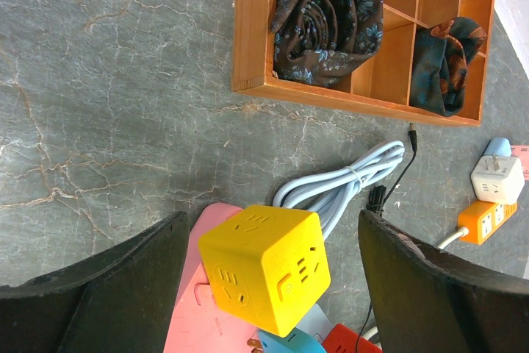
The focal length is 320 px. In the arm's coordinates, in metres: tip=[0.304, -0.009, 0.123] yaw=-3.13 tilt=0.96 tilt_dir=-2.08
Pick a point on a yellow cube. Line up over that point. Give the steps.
Yellow cube: at (263, 249)
Spot straight below the gripper: (186, 191)
Error right in the image ≈ 0.010 m
Error up in the image ≈ -0.023 m
Image right, in the arm's axes = (cos(yaw), sin(yaw)) = (cos(-3.13), sin(-3.13)) = (-1.000, -0.012)
Image up, in the arm's axes = (-sin(yaw), cos(yaw)) = (0.012, -1.000)
Move = error right × image right + error up × image up = 0.010 × (-1.000, -0.012) + (-0.023) × (0.012, -1.000) = (-0.010, 0.023) m
Goal = tip + move = (0.304, -0.009) + (-0.010, 0.023) = (0.294, 0.014) m
Length of the move = √((-0.010)² + 0.023²) = 0.025 m
Lined up before the move (within 0.02 m)? 0.025 ≥ 0.02, so no
